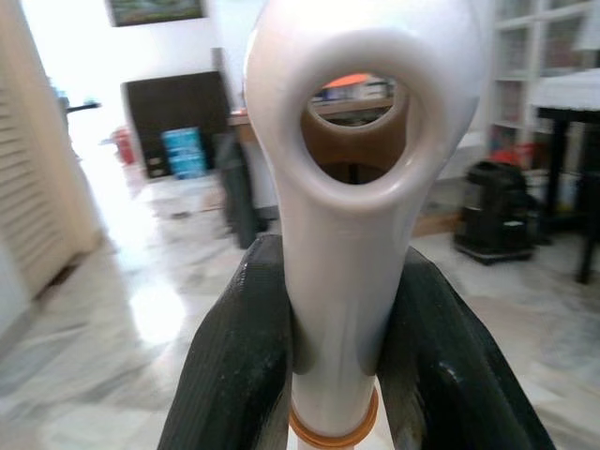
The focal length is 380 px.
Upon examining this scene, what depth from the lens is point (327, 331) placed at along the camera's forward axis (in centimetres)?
6.8

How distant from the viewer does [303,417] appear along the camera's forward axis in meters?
0.091

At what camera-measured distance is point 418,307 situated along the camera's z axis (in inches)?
2.70

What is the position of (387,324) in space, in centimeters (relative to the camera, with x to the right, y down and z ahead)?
(1.6, 2.0, 7.3)

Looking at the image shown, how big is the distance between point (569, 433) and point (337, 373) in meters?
1.065

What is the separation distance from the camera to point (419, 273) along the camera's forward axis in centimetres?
7.5

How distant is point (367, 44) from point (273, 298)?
4.3 centimetres

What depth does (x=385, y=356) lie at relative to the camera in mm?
77

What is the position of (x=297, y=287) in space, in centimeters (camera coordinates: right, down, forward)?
(-0.1, 1.1, 6.5)

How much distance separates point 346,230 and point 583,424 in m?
1.114

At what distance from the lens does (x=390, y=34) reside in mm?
55

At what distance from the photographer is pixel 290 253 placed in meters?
0.063

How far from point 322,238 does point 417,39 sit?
0.107 feet

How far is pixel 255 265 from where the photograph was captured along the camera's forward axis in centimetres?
7.2

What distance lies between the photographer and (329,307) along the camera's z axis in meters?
0.065

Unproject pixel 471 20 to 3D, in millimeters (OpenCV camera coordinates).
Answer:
(26, -32, 60)
